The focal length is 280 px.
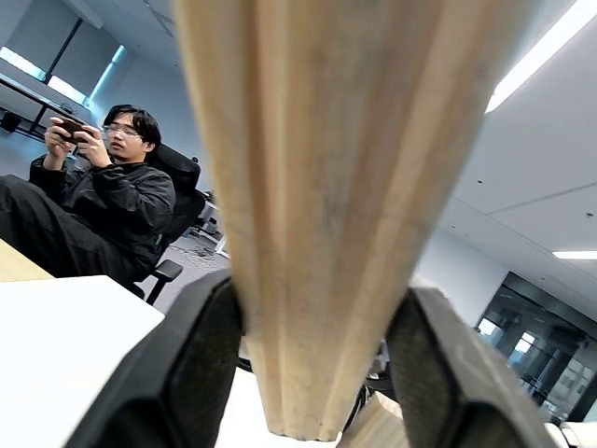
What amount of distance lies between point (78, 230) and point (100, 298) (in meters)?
0.596

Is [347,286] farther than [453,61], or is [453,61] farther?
[347,286]

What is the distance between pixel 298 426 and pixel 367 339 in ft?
0.204

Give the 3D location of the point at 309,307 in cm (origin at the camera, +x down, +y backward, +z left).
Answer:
(1.6, -7.4, -0.1)

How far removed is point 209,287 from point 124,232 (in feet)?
3.979

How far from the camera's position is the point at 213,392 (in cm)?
6.8

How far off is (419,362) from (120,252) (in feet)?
4.106

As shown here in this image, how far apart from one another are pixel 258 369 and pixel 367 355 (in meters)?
0.038

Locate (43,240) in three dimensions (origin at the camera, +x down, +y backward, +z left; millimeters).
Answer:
(-18, -892, 836)

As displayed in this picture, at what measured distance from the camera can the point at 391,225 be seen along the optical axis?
0.059m

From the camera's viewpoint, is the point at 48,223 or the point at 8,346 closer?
the point at 8,346

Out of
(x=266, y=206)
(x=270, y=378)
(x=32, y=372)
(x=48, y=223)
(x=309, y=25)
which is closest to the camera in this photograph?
(x=309, y=25)

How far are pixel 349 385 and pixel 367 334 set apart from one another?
28 millimetres

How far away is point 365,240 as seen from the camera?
0.061 metres

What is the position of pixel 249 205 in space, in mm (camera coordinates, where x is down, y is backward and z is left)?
(-9, -61, 12)

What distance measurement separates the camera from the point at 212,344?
67 mm

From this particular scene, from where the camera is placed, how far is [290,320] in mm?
79

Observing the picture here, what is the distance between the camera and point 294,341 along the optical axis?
84 millimetres

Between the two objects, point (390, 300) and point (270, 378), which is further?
point (270, 378)

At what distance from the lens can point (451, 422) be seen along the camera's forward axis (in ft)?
0.178

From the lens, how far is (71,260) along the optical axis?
0.940 meters

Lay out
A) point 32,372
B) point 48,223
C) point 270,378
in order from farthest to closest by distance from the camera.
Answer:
point 48,223 → point 32,372 → point 270,378

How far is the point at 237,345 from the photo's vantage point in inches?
3.21
